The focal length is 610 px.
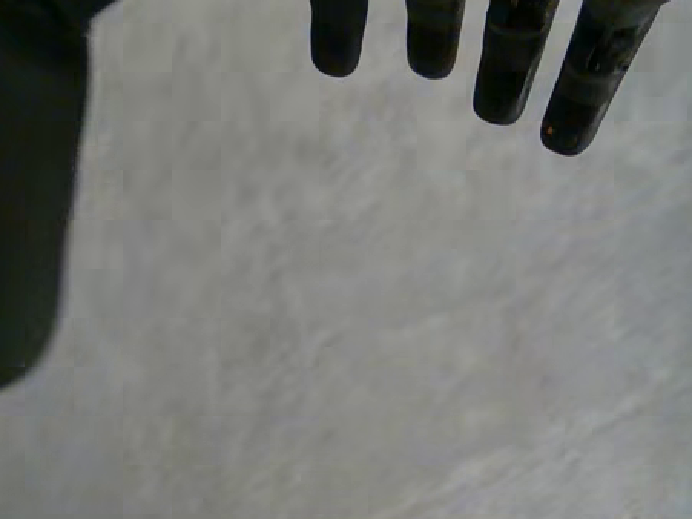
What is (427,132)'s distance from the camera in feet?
2.191

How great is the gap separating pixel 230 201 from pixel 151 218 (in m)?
0.079

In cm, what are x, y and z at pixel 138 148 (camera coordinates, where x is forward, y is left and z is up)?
(55.8, 19.3, 10.3)

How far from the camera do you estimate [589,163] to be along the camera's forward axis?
0.763 metres

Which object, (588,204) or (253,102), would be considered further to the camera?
(588,204)

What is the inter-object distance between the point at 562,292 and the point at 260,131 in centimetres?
44.6

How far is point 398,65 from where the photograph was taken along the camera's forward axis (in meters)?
0.637

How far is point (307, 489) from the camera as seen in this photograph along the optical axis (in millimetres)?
716

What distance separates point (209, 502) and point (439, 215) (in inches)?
16.51

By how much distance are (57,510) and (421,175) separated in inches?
20.80

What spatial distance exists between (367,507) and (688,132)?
0.635 m

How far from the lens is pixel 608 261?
81.1 centimetres

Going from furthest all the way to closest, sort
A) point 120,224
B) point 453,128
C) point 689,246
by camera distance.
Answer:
point 689,246 > point 453,128 > point 120,224

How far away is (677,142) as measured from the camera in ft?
2.643

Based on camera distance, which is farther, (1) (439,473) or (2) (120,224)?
(1) (439,473)

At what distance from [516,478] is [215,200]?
573mm

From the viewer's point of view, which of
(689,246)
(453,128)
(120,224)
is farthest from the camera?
(689,246)

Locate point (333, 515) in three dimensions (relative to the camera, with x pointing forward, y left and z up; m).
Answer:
(0.740, 0.016, -0.319)

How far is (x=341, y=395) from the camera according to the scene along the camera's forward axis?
0.703 meters

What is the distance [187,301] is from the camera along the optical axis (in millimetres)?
608

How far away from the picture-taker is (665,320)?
0.877 meters

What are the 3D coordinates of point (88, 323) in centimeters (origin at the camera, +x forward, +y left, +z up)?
(57.5, 25.2, -6.2)

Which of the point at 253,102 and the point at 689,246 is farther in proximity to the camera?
the point at 689,246
